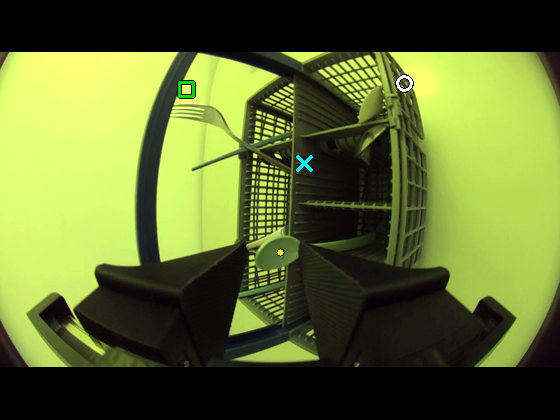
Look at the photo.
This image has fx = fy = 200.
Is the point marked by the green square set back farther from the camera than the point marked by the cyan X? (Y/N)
Y
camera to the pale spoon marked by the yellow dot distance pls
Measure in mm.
Close to 125 millimetres.
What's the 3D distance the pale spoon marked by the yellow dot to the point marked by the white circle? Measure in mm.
Best guess: 154 millimetres.
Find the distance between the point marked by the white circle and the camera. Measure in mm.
It's 106 millimetres away.
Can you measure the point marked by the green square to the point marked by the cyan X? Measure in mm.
Just about 675 millimetres.
